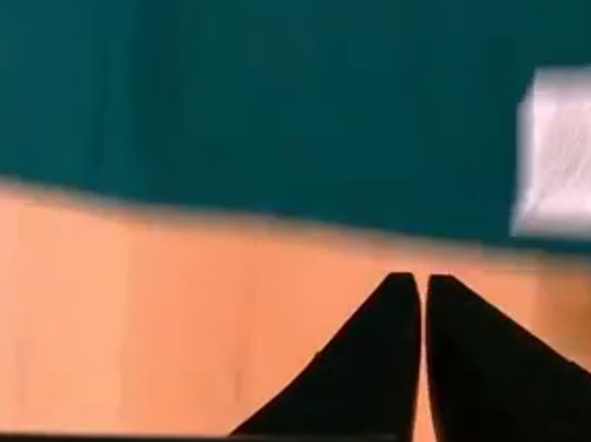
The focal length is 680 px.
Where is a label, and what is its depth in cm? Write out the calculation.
Position in the image: (571, 149)
Opposite edges: (566, 237), (578, 68)
Size in the image = sqrt((578 - 566)**2 + (237 - 68)**2) = 169 px
Physical size ~ 4.8 cm
Depth = focal length * physical size / size in the image = 680 * 4.8 / 169 = 19.3 cm
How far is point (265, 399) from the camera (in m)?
0.220
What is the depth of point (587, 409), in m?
0.064
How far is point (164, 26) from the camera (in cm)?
23.6
